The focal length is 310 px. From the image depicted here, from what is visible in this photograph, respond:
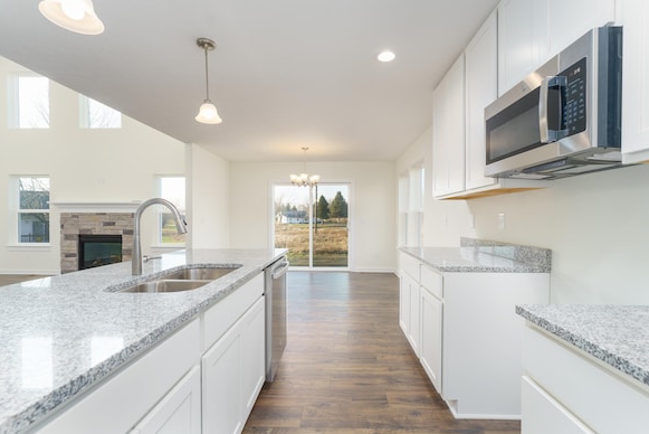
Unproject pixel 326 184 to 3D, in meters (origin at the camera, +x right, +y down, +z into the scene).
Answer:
(0.06, -0.74, 7.01)

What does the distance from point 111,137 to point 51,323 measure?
7.07 m

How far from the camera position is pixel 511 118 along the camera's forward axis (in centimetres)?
157

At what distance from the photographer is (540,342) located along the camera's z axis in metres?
0.94

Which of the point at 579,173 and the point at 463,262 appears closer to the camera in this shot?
the point at 579,173

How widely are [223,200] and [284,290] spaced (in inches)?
185

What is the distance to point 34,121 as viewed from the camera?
670 centimetres

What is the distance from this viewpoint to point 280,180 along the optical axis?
7043mm

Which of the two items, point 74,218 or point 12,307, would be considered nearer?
point 12,307

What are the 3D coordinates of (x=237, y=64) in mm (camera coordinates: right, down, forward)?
(-724, -1276, 2632)

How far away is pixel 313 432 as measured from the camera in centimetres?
175

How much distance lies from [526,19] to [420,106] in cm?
197

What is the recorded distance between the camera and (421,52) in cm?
237

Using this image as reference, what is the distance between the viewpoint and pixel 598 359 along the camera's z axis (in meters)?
0.72

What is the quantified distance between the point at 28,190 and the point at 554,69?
902 cm

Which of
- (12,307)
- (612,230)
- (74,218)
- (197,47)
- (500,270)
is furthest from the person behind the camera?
(74,218)

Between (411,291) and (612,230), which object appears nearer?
(612,230)

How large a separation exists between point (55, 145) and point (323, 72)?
6.75m

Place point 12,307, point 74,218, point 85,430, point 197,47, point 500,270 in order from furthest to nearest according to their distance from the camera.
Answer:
point 74,218 → point 197,47 → point 500,270 → point 12,307 → point 85,430

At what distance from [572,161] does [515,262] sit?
0.97 metres

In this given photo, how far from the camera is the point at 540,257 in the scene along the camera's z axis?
1.82 metres

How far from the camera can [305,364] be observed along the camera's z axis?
8.32 feet

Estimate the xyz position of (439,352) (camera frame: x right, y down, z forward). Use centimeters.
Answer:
(73, 86, 191)
